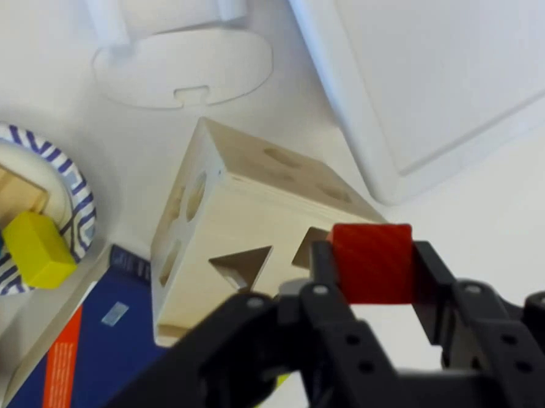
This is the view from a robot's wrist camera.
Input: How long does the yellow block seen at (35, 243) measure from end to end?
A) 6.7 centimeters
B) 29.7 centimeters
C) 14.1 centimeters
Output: A)
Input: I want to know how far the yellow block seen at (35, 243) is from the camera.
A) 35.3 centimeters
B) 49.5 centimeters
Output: A)
